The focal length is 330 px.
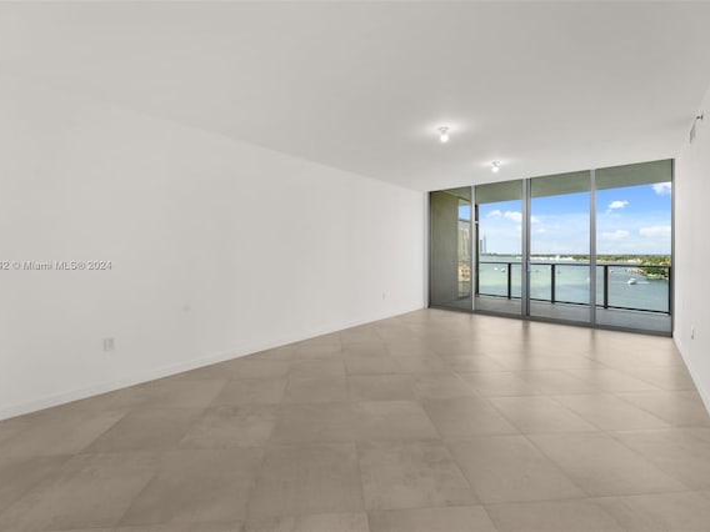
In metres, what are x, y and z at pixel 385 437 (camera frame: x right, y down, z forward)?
(0.22, 1.24, 2.38)

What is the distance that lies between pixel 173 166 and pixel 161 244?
2.86 feet

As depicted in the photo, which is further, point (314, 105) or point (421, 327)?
point (421, 327)

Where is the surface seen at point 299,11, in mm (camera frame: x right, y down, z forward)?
(-335, -1527, 1976)

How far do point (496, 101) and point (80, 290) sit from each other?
4.30 m

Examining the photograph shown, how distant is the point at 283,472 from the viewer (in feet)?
6.56

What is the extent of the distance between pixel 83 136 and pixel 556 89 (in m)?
4.31

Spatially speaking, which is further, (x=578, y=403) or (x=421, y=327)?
(x=421, y=327)

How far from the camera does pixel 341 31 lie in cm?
216

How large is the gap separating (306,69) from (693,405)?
431 centimetres

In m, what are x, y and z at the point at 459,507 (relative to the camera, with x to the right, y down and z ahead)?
(0.54, 1.25, 1.71)

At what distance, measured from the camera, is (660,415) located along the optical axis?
2711 mm

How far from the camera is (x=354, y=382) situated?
3432 millimetres

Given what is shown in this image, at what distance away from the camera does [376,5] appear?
6.36ft

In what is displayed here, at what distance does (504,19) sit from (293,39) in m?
1.36

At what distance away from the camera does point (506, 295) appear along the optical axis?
8.22 metres

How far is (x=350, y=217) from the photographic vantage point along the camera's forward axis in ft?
19.8

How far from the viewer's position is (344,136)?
4.10 meters

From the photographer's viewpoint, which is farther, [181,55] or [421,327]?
[421,327]

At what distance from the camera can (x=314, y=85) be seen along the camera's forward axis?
2.83 m

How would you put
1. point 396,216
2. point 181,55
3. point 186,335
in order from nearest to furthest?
1. point 181,55
2. point 186,335
3. point 396,216

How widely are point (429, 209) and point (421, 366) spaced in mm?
5027

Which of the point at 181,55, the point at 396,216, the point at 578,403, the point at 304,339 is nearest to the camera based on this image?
the point at 181,55
